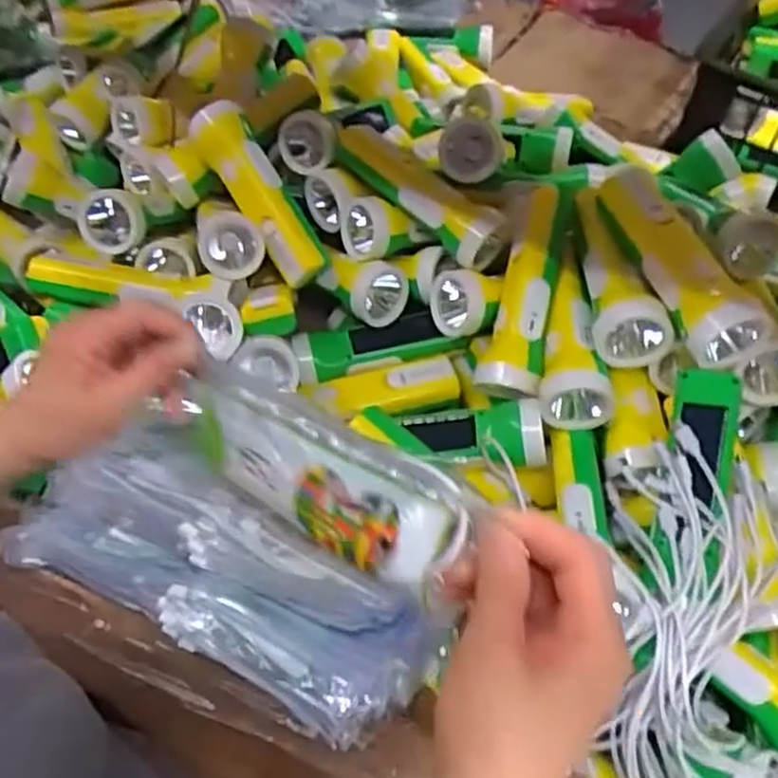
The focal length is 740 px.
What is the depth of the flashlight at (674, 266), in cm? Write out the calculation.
Edges: (622, 165), (740, 363)
True size ≈ 16.7 cm
Size in the image = √((740 − 622)² + (363 − 165)²) = 230 px
Distance from the camera = focal length × true size ÷ size in the image = 740 × 16.7 ÷ 230 = 53.7 cm
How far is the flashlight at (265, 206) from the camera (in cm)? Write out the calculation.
Edges: (203, 107), (308, 282)
True size ≈ 17.4 cm
Size in the image = √((308 − 203)² + (282 − 107)²) = 204 px
Distance from the camera = focal length × true size ÷ size in the image = 740 × 17.4 ÷ 204 = 63.1 cm
